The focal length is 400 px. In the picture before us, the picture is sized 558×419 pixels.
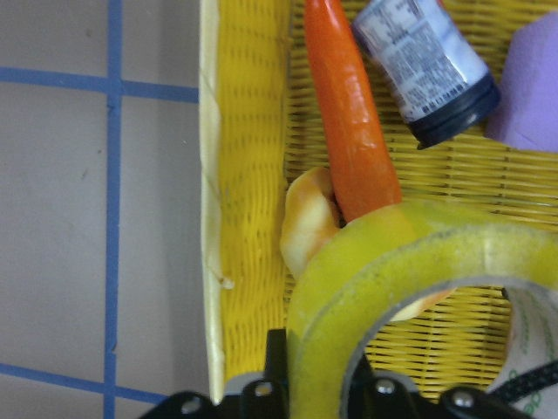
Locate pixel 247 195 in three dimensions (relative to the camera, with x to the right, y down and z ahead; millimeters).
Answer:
(-22, -6, 234)

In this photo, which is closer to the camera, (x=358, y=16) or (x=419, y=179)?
(x=358, y=16)

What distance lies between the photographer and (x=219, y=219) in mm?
215

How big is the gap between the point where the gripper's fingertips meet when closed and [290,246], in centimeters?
9.0

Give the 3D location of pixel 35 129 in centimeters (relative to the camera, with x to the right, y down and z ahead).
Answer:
(-18.0, -5.6, 29.0)

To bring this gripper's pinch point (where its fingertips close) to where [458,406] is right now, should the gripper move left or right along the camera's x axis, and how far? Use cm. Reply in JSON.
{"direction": "right", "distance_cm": 3.4}

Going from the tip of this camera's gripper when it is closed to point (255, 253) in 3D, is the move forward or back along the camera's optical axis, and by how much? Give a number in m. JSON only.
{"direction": "forward", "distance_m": 0.086}

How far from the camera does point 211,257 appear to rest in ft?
0.711

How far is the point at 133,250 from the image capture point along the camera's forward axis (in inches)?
11.83

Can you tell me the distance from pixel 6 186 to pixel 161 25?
6.71 inches

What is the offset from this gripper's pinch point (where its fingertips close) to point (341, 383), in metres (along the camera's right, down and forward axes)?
(0.006, -0.008, -0.042)

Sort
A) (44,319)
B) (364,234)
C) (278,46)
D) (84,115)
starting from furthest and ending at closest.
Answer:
(44,319), (84,115), (278,46), (364,234)

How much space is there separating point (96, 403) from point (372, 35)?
34.9 cm

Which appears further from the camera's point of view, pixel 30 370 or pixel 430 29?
pixel 30 370

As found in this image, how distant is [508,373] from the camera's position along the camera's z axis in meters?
0.164

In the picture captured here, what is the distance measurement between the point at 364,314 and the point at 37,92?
283mm

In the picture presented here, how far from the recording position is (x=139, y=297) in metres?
0.309

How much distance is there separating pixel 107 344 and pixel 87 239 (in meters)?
0.087

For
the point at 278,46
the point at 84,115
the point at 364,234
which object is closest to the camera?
the point at 364,234

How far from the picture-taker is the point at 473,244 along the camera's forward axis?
0.369 feet

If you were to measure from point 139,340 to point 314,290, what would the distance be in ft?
0.786

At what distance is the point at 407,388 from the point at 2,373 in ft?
1.215

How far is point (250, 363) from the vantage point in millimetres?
253

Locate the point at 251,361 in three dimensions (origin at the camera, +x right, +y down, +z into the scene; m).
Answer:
(-0.021, 0.098, 0.254)

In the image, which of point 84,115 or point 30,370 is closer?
point 84,115

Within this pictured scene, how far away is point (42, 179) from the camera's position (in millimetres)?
298

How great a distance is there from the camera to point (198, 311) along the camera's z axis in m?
0.305
